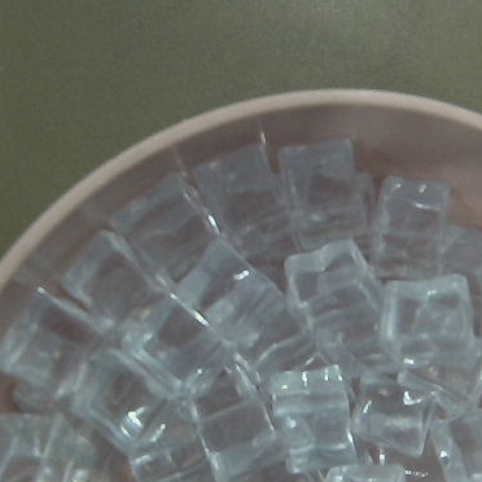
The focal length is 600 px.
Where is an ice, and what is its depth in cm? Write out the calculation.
Position in the image: (410, 213)
Edge pixels: (404, 278), (413, 181)
Span in pixels = sqrt((413 - 404)**2 + (278 - 181)**2) = 97 px
True span ~ 3.0 cm
Depth = focal length * true span / span in pixels = 600 * 3.0 / 97 = 18.6 cm
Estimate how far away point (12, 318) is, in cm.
14.4
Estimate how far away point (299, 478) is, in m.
0.18
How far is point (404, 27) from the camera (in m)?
0.24
